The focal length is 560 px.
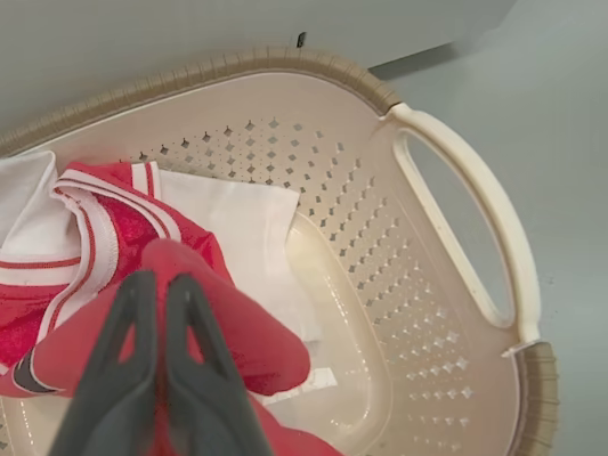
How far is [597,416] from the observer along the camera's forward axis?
1.328 ft

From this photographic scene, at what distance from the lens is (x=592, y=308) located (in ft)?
1.38

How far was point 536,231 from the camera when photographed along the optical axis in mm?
429

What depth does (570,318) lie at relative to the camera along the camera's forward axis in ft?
1.37

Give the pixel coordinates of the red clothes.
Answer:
(115, 236)
